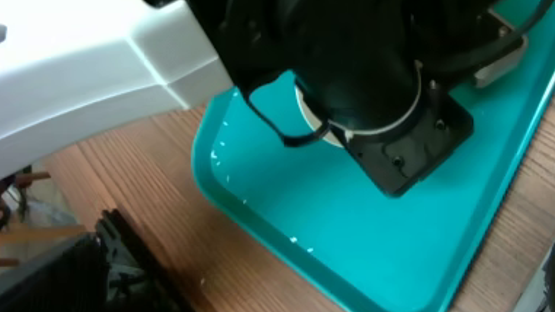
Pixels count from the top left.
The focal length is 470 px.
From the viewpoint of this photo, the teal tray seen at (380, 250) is 15 inches away.
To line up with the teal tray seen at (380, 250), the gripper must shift right.
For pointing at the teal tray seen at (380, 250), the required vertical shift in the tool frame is down.
